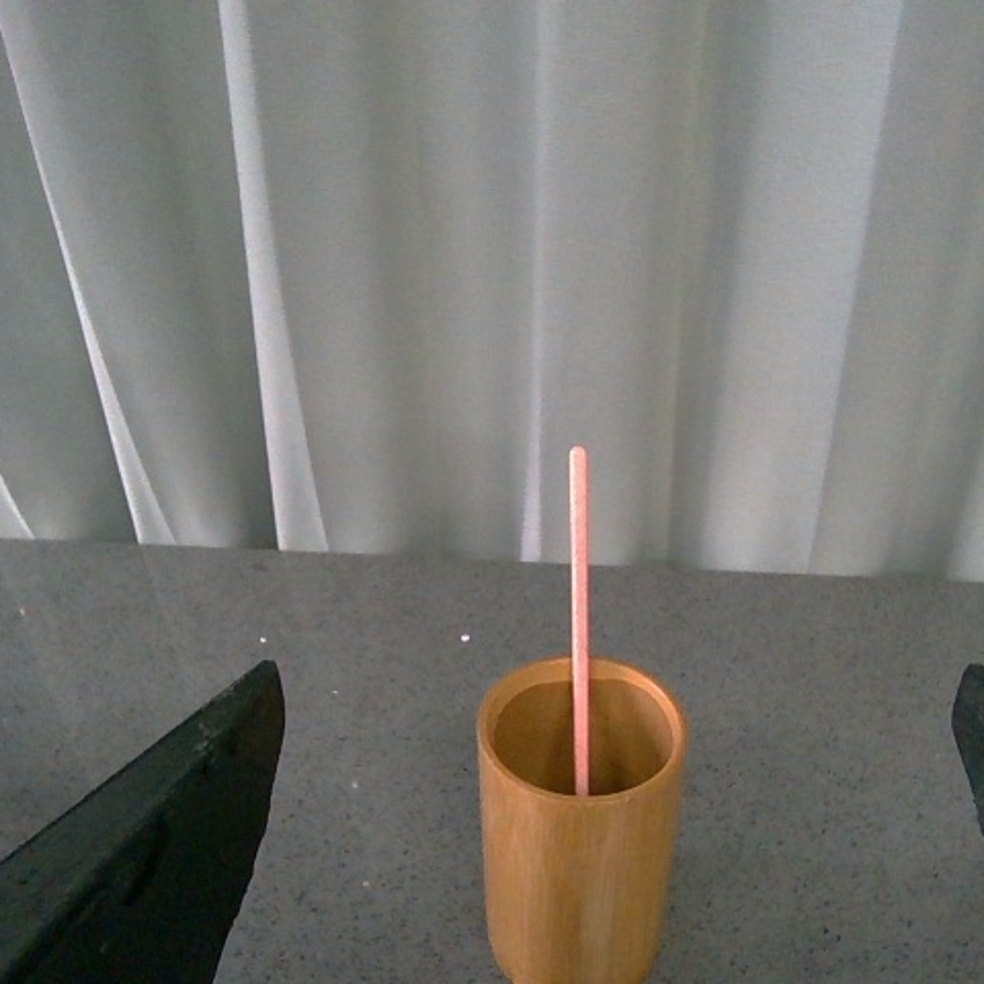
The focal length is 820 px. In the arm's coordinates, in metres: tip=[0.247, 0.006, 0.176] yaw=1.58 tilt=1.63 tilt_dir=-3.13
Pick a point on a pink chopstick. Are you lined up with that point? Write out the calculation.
Pink chopstick: at (579, 616)
Where the gripper would land if lowered vertically: below the image
Gap right in the image ≈ 0.006 m
Gap up in the image ≈ 0.205 m
Image right, in the arm's axes = (cos(yaw), sin(yaw)) = (cos(1.58), sin(1.58)) = (-0.009, 1.000)
Image up, in the arm's axes = (-sin(yaw), cos(yaw)) = (-1.000, -0.009)
Move = gap right × image right + gap up × image up = 0.006 × (-0.009, 1.000) + 0.205 × (-1.000, -0.009) = (-0.205, 0.004) m
Target = tip + move = (0.247, 0.006) + (-0.205, 0.004) = (0.042, 0.010) m
Distance to move = √((-0.205)² + 0.004²) = 0.205 m
Lined up (within 0.02 m)? 0.205 ≥ 0.02, so no
